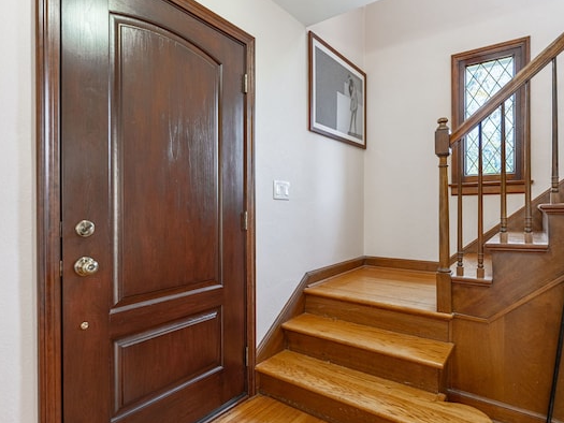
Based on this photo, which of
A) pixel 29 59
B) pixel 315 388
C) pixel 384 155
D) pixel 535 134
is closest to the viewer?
pixel 29 59

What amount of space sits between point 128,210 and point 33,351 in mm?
571

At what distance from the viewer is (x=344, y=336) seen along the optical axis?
1.98m

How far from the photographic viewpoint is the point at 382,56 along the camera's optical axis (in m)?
3.17

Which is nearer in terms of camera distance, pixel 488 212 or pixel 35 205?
pixel 35 205

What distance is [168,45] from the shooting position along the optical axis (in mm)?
1571

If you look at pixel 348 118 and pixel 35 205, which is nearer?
pixel 35 205

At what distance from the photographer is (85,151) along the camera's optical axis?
1.30 metres

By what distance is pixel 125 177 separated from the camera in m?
1.43

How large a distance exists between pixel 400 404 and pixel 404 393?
0.33ft

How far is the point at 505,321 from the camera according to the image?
1.64 m

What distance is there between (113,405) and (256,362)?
822 millimetres

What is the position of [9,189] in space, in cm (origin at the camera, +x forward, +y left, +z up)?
(115, 88, 7)

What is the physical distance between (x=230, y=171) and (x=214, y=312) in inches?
30.1

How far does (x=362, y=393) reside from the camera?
5.56 feet

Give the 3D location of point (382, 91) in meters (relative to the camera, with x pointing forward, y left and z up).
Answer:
(3.18, -0.99, 1.17)

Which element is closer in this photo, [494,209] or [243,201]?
[243,201]

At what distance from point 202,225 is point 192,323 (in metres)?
0.49

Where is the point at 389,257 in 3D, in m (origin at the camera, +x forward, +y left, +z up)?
(3.17, -1.05, -0.44)

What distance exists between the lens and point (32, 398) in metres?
1.20

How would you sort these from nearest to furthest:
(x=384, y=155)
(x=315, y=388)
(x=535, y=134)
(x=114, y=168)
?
(x=114, y=168)
(x=315, y=388)
(x=535, y=134)
(x=384, y=155)

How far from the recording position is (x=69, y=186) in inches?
49.6

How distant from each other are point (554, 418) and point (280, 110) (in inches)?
85.3
